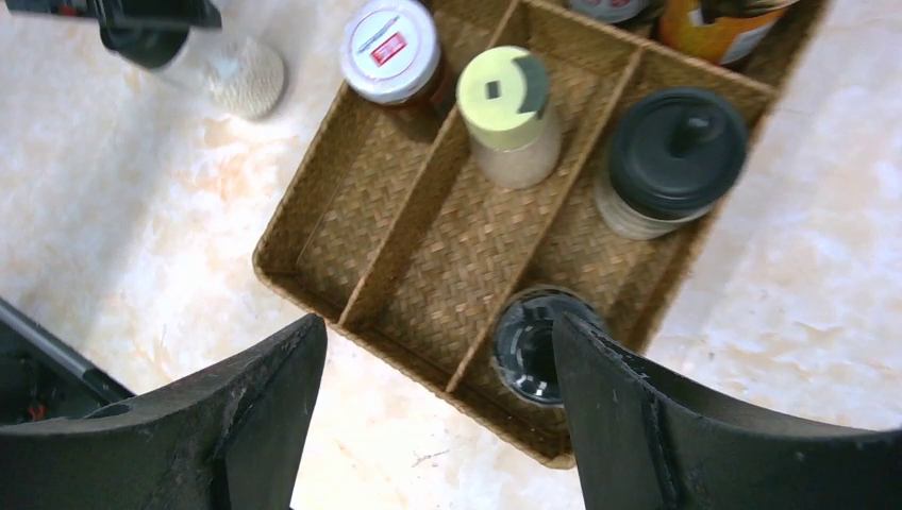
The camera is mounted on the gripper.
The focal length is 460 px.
lateral correction for the black-lidded jar near <675, 154> ... right
lateral correction for the white-lidded jar near <389, 48> ... left
the white-lidded jar near <389, 48> axial distance ahead of gripper ... 188 mm
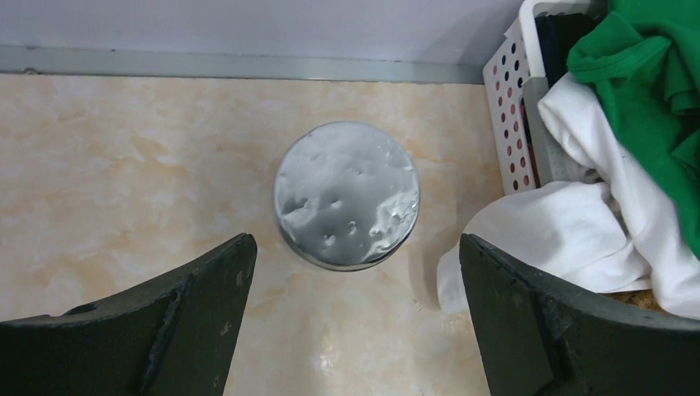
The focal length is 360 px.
the grey-lidded jar near <347, 194> axial distance ahead of gripper ... 6 mm
